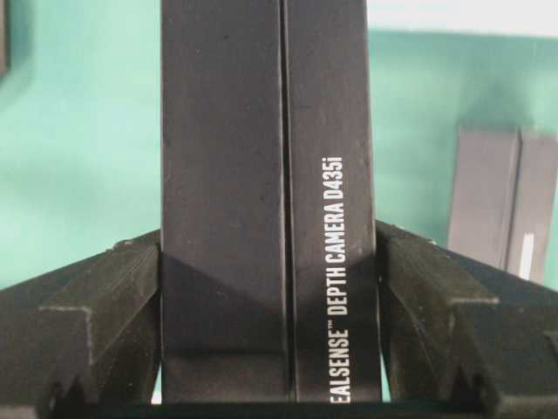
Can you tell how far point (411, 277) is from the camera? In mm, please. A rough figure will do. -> 111 mm.
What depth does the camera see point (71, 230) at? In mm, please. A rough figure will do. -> 498 mm.
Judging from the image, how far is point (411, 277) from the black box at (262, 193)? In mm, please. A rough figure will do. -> 37 mm.
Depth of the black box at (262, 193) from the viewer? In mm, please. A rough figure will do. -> 127 mm.
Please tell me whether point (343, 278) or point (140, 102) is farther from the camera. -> Point (140, 102).
